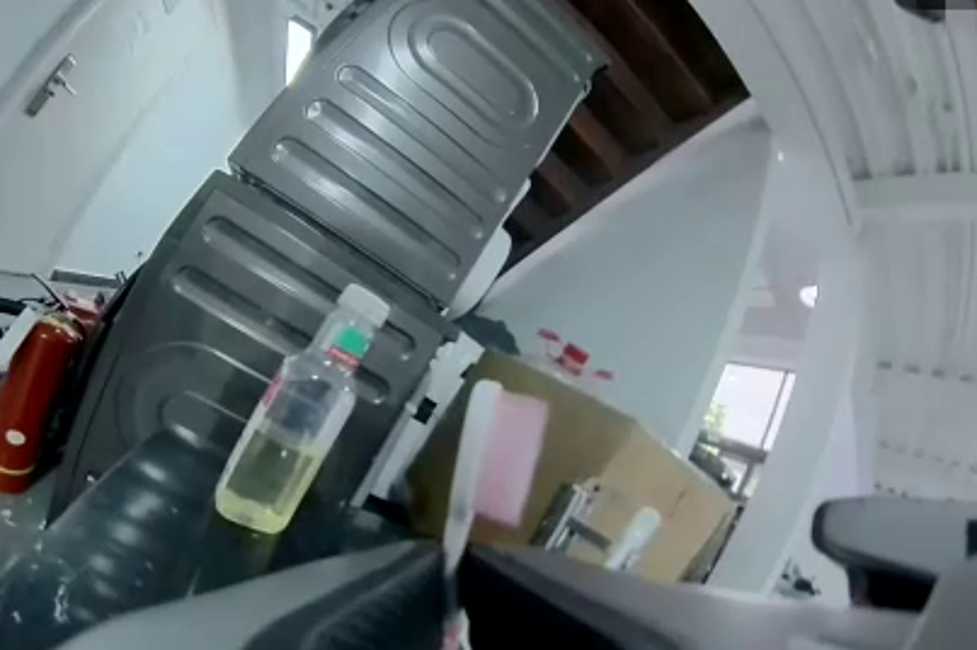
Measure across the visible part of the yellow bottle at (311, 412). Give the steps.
Physical size: about 6.4 cm
Opposite edges: (268, 388), (340, 428)
Size in pixels = sqrt((340 - 268)^2 + (428 - 388)^2) = 82 px
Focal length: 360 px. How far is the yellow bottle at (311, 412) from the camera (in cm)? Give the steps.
Depth = focal length * physical size / size in pixels = 360 * 6.4 / 82 = 28.1 cm
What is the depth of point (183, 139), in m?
2.254
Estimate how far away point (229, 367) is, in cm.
55.5
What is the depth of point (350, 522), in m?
0.358
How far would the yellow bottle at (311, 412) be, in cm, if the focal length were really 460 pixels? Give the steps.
Depth = focal length * physical size / size in pixels = 460 * 6.4 / 82 = 35.9 cm
